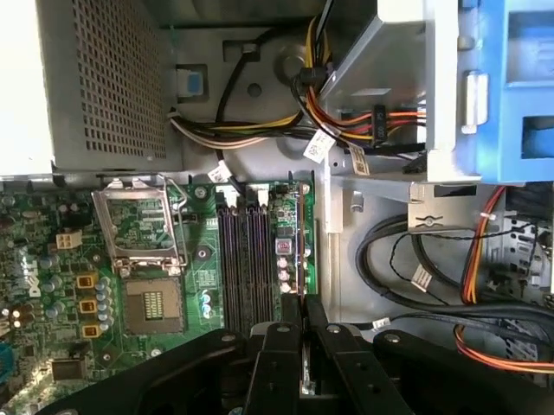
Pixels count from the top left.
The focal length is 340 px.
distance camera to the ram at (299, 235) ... 24 centimeters
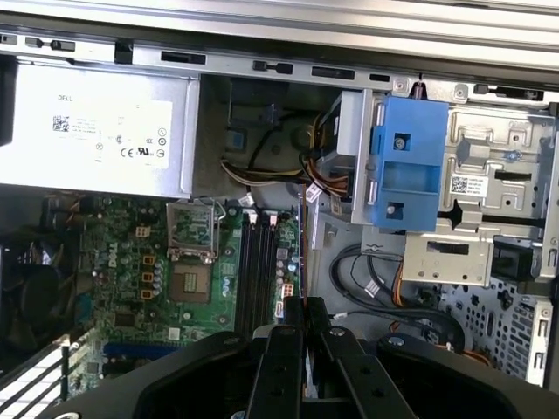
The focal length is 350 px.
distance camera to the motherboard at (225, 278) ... 37 centimeters
